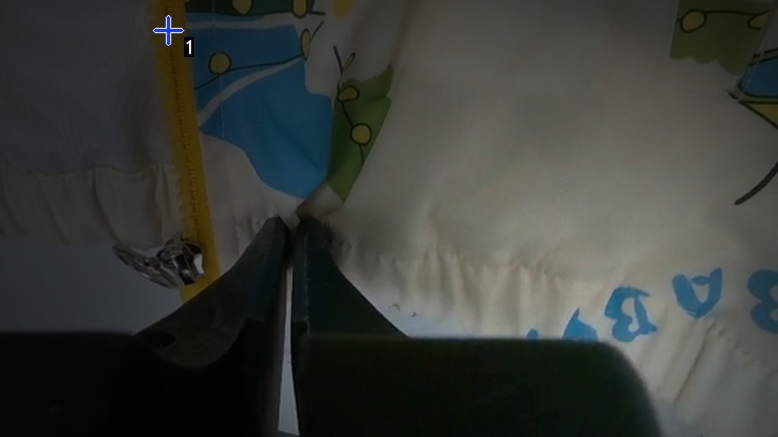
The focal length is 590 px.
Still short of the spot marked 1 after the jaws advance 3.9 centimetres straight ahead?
No
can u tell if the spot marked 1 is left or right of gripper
Left
